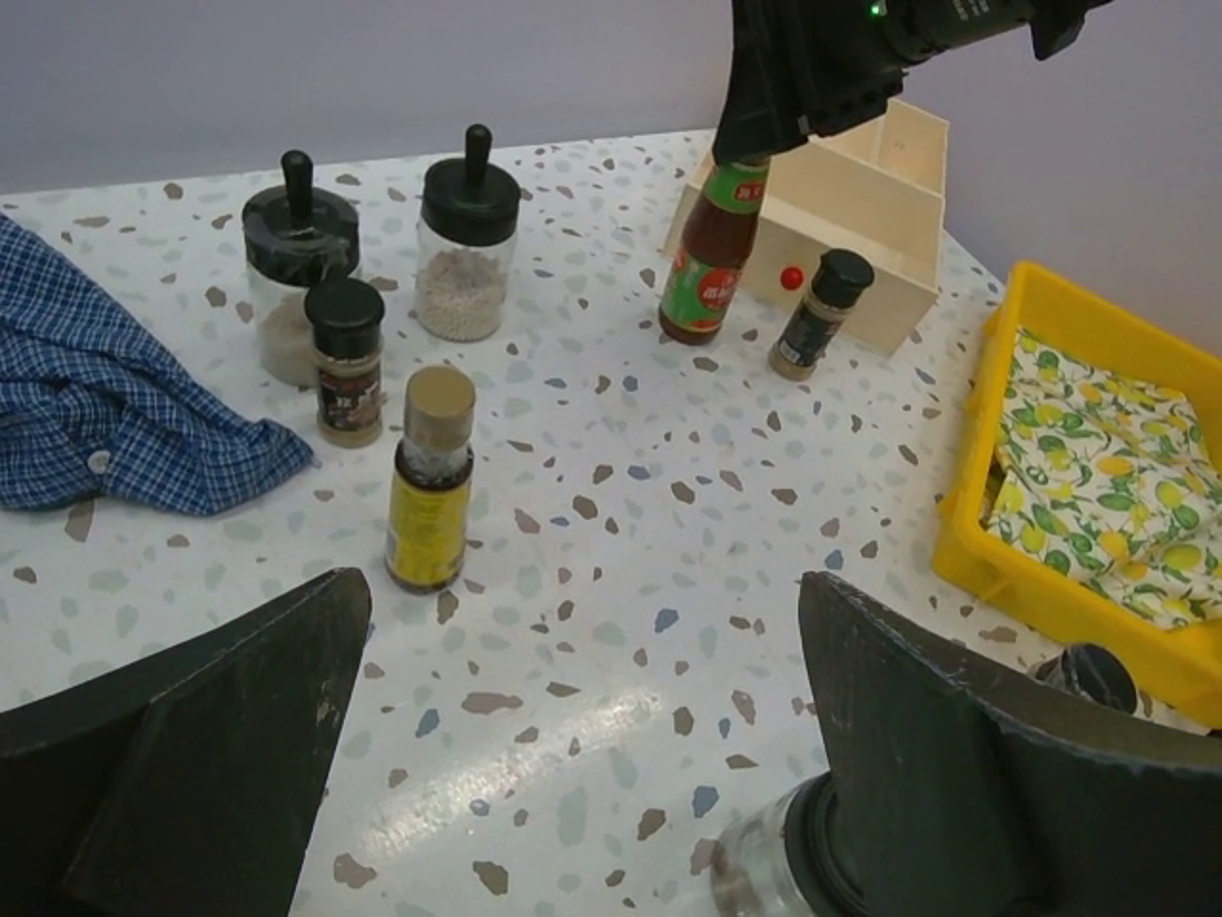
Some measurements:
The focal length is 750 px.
Prompt: Need the farther of the beige divided tray at (863,190) and the black-lidded jar at (346,310) from the camera.
A: the beige divided tray
B: the black-lidded jar
Response: A: the beige divided tray

Prompt: the yellow-capped sauce bottle at (434,459) how wide
A: 0.4 inches
B: 1.4 inches
C: 0.9 inches
D: 0.6 inches
Response: B: 1.4 inches

Prompt: How wide is the black-lidded jar at (346,310) where the fingers would close on it?
A: 0.7 inches
B: 2.4 inches
C: 1.3 inches
D: 4.3 inches
Response: C: 1.3 inches

Prompt: What's the distance between the beige divided tray at (863,190) and the yellow-capped sauce bottle at (434,459)?
A: 22.5 inches
B: 11.2 inches
C: 15.8 inches
Response: A: 22.5 inches

Prompt: Looking at this photo, what's the depth of the yellow-capped sauce bottle at (434,459)?
A: 3.7 inches
B: 6.9 inches
C: 12.9 inches
D: 23.9 inches
Response: C: 12.9 inches

